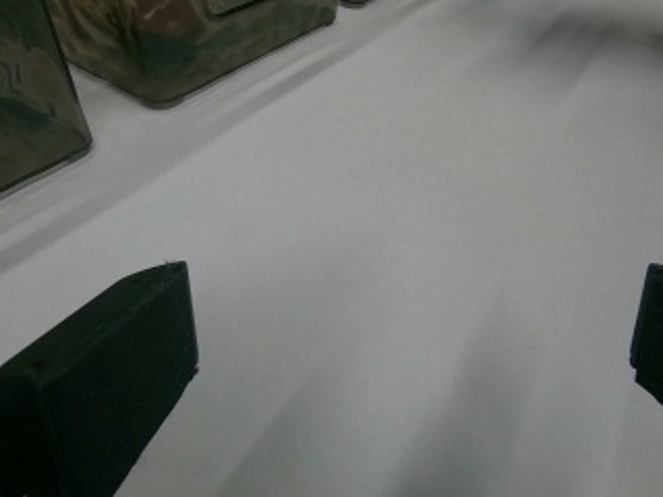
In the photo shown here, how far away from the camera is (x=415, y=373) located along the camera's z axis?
0.138 m

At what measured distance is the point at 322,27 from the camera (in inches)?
11.47

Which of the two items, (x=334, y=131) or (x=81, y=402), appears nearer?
(x=81, y=402)

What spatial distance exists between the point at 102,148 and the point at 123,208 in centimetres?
3.9

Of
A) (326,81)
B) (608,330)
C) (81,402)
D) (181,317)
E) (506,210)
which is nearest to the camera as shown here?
(81,402)

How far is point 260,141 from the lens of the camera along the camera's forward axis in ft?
0.686

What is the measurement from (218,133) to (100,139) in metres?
0.048

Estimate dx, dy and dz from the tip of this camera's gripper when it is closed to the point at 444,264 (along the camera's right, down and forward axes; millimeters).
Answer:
(23, -2, 56)

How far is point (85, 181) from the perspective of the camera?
184mm

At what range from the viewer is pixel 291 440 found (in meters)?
0.123

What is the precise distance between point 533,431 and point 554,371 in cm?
2.3

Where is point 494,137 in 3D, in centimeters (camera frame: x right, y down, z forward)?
(8.4, -5.7, 22.6)

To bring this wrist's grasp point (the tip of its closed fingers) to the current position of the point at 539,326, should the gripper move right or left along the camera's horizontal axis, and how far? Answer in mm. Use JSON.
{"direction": "right", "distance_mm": 53}

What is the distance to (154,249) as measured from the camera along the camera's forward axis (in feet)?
0.535

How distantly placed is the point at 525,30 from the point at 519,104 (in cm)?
11.6

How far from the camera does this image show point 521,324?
0.152m

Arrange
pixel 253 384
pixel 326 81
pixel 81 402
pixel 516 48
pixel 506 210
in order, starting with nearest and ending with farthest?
pixel 81 402 < pixel 253 384 < pixel 506 210 < pixel 326 81 < pixel 516 48

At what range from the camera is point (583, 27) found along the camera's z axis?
1.121 ft

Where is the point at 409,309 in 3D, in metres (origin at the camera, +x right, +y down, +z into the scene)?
(0.027, 0.021, 0.153)

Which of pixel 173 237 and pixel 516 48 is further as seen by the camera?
pixel 516 48

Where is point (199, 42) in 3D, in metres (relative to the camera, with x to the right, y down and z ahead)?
(-0.060, -0.095, 0.212)

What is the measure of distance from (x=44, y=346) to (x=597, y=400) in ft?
0.480

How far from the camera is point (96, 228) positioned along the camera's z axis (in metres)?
0.168

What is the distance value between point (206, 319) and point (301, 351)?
32mm

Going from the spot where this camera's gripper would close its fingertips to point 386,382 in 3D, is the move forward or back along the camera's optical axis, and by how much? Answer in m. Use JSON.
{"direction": "forward", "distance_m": 0.023}

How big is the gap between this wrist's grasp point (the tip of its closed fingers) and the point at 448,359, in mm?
44

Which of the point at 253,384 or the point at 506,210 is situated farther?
the point at 506,210
